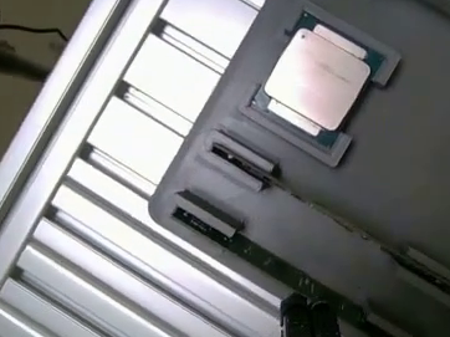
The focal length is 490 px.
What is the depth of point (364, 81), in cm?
23.6
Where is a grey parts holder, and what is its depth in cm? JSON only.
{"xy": [338, 230], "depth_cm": 25.1}
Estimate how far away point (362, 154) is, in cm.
25.0
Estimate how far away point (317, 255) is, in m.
0.25
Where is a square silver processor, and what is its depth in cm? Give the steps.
Location: (316, 78)
Opposite edges: (280, 57), (353, 101)
Apparent size = √((353 − 280)² + (101 − 57)²) = 85 px
Real size ≈ 4.2 cm
Depth = focal length × real size / apparent size = 490 × 4.2 / 85 = 24.2 cm
